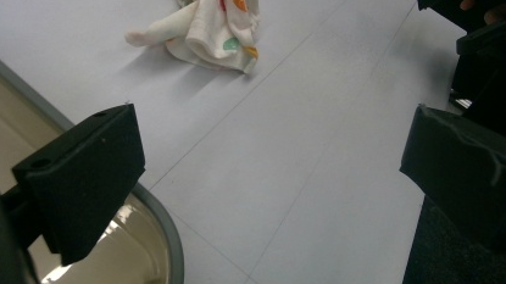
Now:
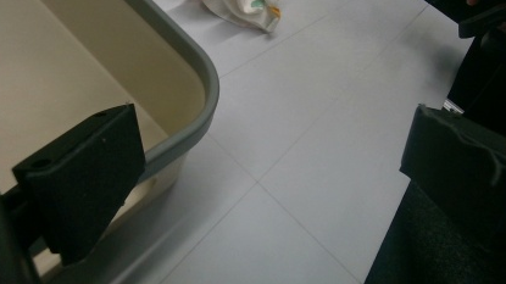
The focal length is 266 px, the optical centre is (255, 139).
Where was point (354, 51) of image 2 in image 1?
[343, 77]
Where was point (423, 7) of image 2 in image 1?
[412, 4]
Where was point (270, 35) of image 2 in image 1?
[248, 76]
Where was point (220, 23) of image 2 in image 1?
[190, 70]
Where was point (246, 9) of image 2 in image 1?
[218, 53]
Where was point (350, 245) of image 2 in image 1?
out of view
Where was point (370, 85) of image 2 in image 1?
[363, 118]
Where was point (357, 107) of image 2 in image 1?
[352, 150]
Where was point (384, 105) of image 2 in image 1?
[381, 140]
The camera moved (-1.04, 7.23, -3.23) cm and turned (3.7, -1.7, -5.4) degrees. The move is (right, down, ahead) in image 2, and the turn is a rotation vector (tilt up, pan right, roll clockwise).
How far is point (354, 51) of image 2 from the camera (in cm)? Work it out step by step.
Same point in image 1: (343, 77)
Lens distortion: small
Without the rotation = (343, 77) rotated by (-3.7, 1.7, 5.4) degrees = (355, 103)
Parallax in y = 103 − 51 = 52 px
Pixels from centre = 103 − 139 = -36 px
Depth = (focal length × move down − pixels from centre × move ahead) / parallax = (266 × 7.23 − (-36) × (-3.23)) / 52 = (1923.18 − 116.28) / 52 = 1806.9 / 52 = 34.7 cm
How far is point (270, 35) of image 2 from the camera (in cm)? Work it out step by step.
Same point in image 1: (248, 76)
Lens distortion: small
Without the rotation = (248, 76) rotated by (-3.7, 1.7, 5.4) degrees = (261, 94)
Parallax in y = 94 − 35 = 59 px
Pixels from centre = 94 − 139 = -45 px
Depth = (focal length × move down − pixels from centre × move ahead) / parallax = (266 × 7.23 − (-45) × (-3.23)) / 59 = (1923.18 − 145.35) / 59 = 1777.83 / 59 = 30.1 cm
